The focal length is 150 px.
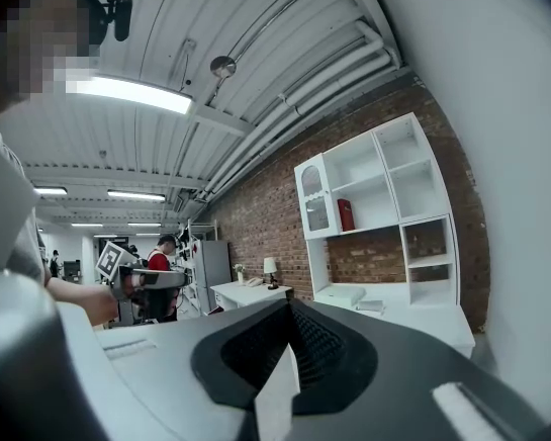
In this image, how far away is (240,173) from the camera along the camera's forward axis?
2.437 metres

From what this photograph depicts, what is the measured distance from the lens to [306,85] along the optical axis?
106.5 centimetres

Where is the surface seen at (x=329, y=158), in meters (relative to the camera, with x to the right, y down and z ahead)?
(0.427, -0.512, 1.151)

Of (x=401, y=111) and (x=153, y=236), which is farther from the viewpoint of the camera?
(x=153, y=236)

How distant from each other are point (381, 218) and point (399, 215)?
28.3 centimetres

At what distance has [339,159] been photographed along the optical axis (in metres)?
1.152

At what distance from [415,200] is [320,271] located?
0.927 metres

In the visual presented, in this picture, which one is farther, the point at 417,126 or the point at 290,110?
the point at 290,110

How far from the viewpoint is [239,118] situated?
5.980ft

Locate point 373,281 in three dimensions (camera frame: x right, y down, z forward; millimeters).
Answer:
(800, 506, 1050)

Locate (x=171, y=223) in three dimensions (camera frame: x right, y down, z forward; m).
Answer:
(-3.458, 0.061, 4.654)

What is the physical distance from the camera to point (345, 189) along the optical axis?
1.032 metres

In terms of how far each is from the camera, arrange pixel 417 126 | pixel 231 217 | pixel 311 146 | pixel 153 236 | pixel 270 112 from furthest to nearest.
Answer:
pixel 153 236 > pixel 231 217 > pixel 270 112 > pixel 311 146 > pixel 417 126

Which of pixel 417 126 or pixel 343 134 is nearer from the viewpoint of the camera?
pixel 417 126

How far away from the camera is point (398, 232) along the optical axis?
3.045 feet

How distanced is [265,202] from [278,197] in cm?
27.9

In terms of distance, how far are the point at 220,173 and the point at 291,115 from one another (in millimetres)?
1461

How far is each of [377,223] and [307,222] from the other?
547 mm

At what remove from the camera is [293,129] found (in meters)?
1.600

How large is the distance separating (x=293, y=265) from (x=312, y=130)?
1566 millimetres

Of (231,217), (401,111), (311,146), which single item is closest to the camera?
(401,111)

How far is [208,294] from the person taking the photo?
2.451 metres

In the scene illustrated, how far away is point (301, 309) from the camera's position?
92 mm
